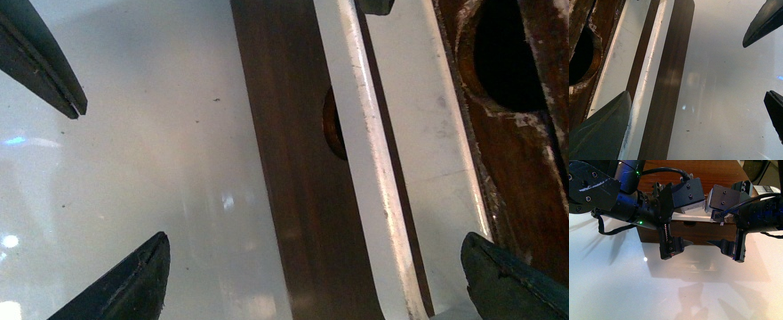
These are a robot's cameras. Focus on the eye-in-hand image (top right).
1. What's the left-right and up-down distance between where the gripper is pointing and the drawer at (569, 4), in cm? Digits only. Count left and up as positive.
[7.5, 4.7]
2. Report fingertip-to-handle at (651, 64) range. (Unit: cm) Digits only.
3.9
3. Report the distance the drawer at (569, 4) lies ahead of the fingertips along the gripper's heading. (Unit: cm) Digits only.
2.3
